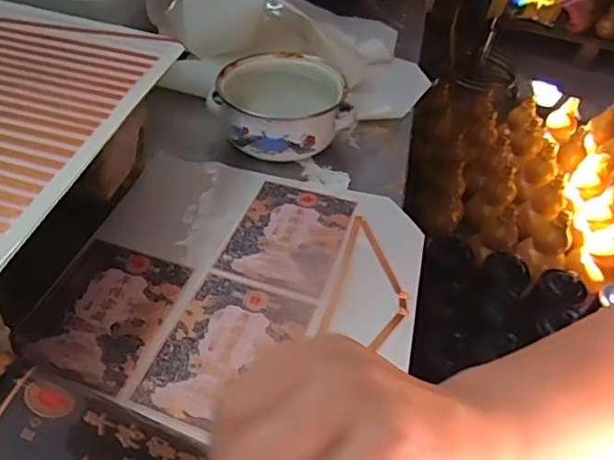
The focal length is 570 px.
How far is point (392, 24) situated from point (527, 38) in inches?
59.85

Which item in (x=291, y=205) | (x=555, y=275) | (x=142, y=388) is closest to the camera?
(x=142, y=388)

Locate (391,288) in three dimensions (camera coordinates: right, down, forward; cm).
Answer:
(7.0, 4.9, 48.2)

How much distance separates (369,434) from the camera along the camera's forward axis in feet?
0.595

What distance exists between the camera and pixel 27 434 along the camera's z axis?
20.7cm

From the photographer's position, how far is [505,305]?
0.951 metres

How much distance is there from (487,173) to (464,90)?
54.6 cm

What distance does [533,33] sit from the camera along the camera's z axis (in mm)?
2170

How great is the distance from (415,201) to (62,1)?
0.856 meters

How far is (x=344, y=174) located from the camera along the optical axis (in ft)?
1.979

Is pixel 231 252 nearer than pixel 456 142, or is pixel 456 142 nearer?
pixel 231 252

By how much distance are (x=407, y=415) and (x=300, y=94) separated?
0.516 meters

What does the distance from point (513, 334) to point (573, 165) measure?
26.22 inches

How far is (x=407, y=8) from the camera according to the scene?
955 mm

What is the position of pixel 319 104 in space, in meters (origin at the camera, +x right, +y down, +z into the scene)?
(0.014, -0.146, 0.670)

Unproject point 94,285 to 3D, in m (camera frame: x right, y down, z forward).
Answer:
(-0.172, 0.045, 0.452)

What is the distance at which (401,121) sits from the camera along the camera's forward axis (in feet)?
2.240

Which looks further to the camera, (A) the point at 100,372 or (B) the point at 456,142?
(B) the point at 456,142

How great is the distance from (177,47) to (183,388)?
0.287m

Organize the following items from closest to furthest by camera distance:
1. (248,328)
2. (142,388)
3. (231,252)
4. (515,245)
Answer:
(142,388), (248,328), (231,252), (515,245)

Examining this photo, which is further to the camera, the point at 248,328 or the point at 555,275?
the point at 555,275

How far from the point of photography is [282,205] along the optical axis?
0.558 m

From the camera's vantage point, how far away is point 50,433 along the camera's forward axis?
0.211 meters
